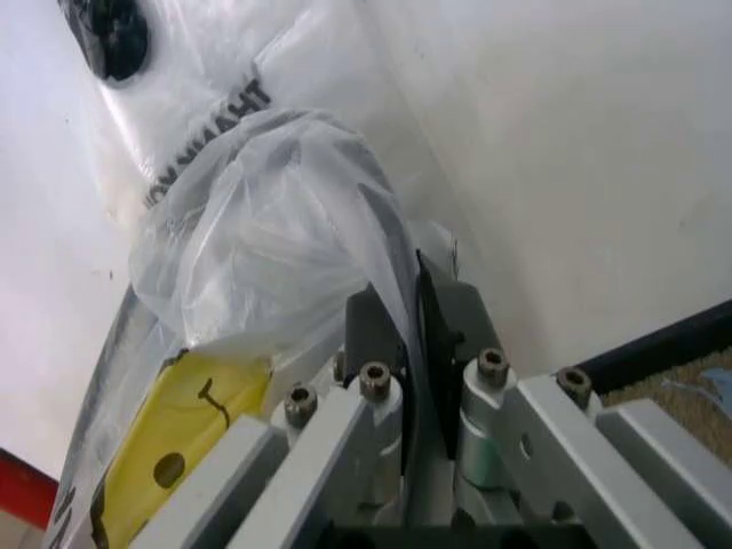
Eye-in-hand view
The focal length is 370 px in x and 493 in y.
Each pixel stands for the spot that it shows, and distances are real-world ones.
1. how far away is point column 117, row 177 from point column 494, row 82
roughly 34.8 cm
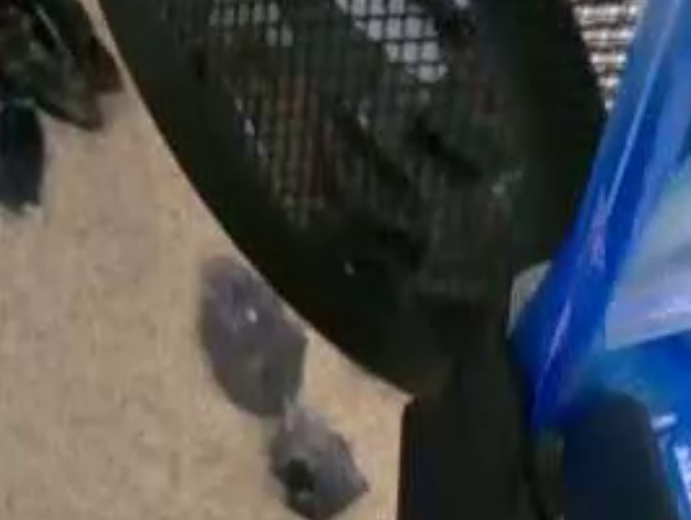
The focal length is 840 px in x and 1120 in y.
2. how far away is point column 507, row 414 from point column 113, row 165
roughly 32.3 cm
